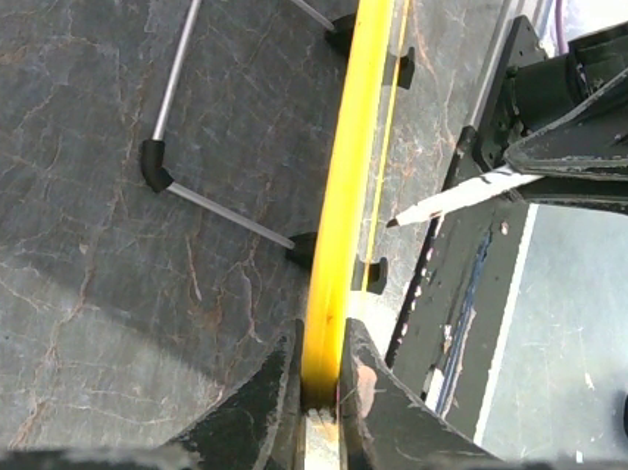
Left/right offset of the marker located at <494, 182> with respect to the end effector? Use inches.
Looks like 2.7 inches to the right.

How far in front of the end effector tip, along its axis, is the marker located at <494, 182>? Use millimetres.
Still 103 millimetres.

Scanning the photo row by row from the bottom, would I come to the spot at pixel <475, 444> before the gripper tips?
Yes.

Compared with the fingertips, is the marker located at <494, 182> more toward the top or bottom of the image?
The marker located at <494, 182> is nearer the top of the image than the fingertips.

